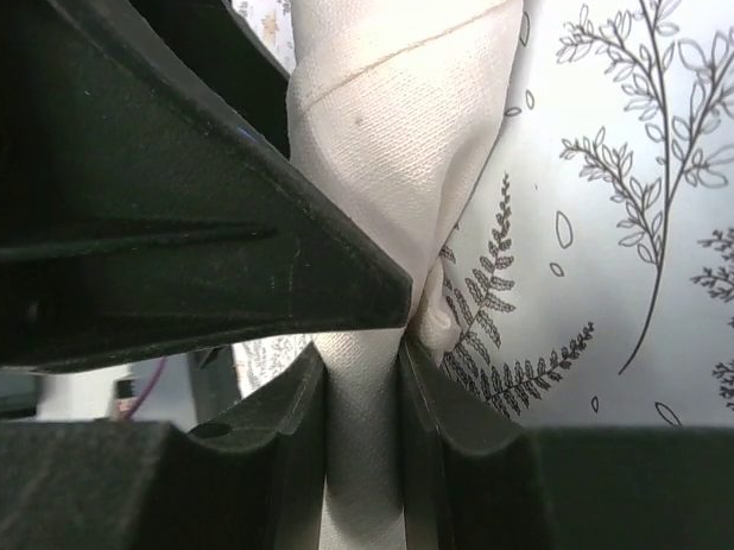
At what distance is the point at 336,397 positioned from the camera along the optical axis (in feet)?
0.379

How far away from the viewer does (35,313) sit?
87mm

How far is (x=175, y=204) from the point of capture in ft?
0.272

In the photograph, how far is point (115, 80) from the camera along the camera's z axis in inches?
2.84

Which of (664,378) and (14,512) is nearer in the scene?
(14,512)

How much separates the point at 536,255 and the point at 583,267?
0.042 ft

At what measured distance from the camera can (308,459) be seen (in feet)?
0.278

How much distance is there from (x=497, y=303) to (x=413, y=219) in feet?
0.109

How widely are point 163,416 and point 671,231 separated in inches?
21.45

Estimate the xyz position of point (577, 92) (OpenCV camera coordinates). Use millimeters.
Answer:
(47, -41, 104)

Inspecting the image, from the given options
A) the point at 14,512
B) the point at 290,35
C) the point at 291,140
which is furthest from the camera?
the point at 290,35

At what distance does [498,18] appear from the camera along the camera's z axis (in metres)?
0.108

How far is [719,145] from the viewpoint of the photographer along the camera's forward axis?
0.268ft

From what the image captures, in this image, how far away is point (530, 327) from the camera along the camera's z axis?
0.115m

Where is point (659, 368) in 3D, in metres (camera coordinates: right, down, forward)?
(0.057, 0.018, 0.090)

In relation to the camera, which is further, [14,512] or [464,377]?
[464,377]

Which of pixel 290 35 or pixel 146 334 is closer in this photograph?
pixel 146 334

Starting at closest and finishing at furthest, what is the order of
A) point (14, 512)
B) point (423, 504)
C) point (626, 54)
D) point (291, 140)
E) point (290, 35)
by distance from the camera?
point (14, 512)
point (423, 504)
point (626, 54)
point (291, 140)
point (290, 35)

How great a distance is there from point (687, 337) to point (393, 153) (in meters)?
0.070

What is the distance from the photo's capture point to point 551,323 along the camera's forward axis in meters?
0.110

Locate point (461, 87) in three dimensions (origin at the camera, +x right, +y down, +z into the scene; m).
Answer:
(0.021, -0.042, 0.105)

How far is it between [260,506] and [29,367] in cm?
5.6

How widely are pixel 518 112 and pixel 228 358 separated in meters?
0.264
